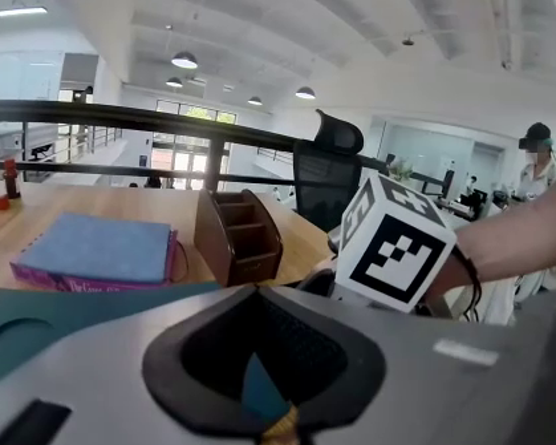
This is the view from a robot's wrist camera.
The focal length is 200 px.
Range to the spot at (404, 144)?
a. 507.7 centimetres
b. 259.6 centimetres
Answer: a. 507.7 centimetres
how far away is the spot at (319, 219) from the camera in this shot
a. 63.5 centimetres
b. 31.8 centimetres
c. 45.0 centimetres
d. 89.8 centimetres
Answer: d. 89.8 centimetres
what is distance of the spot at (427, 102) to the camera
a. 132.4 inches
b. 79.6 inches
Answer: a. 132.4 inches
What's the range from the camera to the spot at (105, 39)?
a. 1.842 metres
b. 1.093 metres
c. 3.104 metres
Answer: a. 1.842 metres
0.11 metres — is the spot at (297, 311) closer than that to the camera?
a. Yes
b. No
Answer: a. Yes
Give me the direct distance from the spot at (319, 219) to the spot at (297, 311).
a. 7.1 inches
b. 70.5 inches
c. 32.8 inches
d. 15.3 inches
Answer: c. 32.8 inches
